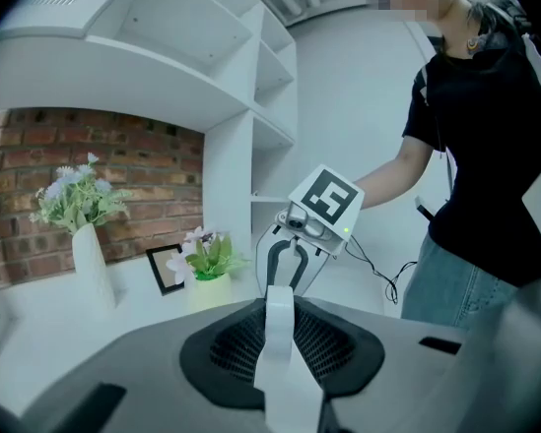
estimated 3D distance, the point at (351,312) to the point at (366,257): 0.568 meters
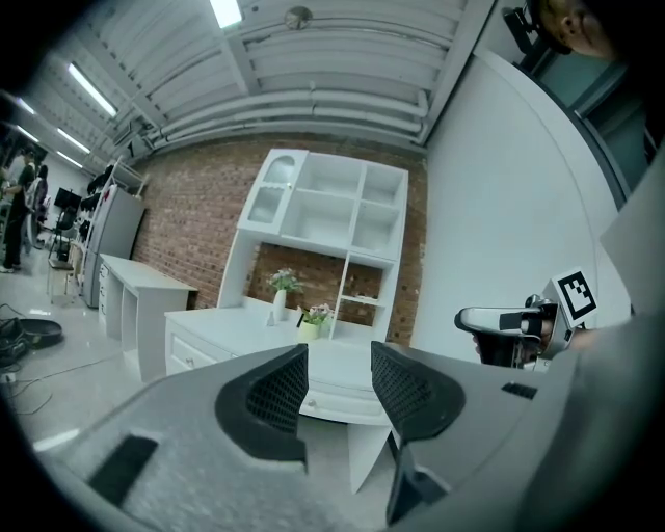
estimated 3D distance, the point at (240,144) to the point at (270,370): 2.201 meters
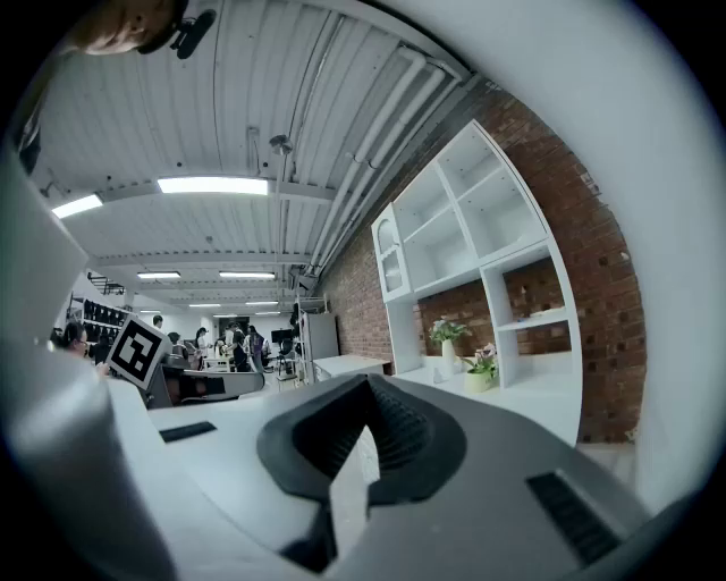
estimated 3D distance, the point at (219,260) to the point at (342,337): 2.904 meters
